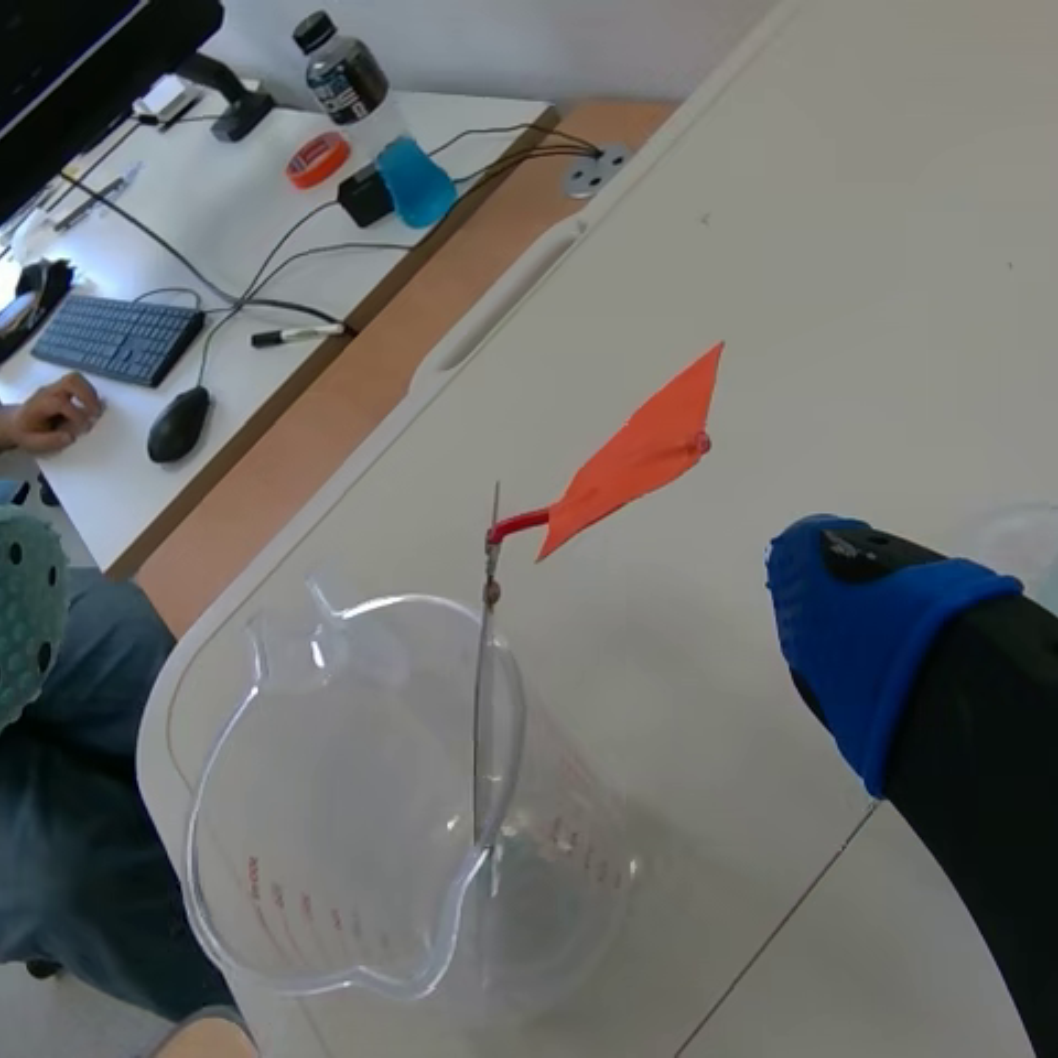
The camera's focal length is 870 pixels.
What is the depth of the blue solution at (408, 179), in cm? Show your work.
Actual size ≈ 8.9 cm
Edges: (380, 152), (443, 214)
Size in the image = √((443 − 380)² + (214 − 152)²) = 88 px
Depth = focal length × actual size / size in the image = 870 × 8.9 / 88 = 88.0 cm
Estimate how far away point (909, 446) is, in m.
0.280
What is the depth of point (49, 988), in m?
1.509
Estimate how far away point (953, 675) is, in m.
0.084
